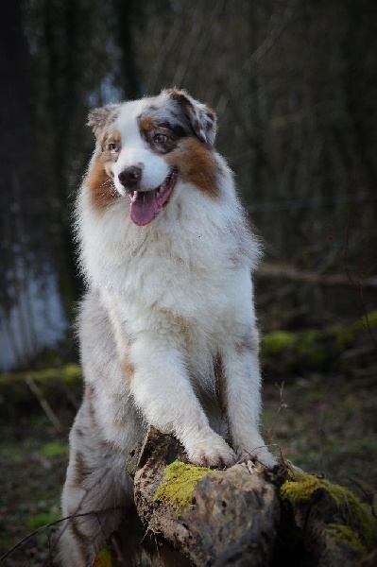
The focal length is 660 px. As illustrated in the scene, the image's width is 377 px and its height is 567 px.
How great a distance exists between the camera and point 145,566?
13.8ft

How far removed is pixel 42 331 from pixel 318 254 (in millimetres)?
5114

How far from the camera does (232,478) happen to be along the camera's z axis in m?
2.63

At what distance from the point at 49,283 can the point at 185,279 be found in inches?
270

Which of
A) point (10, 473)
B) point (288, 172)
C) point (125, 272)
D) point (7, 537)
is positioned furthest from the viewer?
point (288, 172)

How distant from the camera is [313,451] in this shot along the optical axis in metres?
6.64

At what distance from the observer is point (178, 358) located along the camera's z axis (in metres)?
3.66

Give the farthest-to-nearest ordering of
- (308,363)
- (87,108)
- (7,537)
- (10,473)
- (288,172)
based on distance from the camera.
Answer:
1. (288,172)
2. (87,108)
3. (308,363)
4. (10,473)
5. (7,537)

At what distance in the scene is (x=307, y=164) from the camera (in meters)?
15.8

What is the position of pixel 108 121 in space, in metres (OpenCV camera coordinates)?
(-0.48, -0.97, 3.96)

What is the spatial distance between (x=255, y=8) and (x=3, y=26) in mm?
6257

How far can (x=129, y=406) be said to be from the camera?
3.91 meters

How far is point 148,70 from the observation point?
50.0ft

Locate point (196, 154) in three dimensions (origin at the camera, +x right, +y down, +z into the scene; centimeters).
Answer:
(4, -75, 380)

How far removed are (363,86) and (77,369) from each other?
10.7 meters

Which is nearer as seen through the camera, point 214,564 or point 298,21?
point 214,564

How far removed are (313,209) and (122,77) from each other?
190 inches

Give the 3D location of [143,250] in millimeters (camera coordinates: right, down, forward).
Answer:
(-259, -186, 3760)

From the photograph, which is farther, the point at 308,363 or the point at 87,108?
the point at 87,108

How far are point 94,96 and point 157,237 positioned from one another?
948 cm

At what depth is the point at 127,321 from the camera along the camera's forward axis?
3695 millimetres

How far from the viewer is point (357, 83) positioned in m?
15.7

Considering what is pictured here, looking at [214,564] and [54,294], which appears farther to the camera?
[54,294]
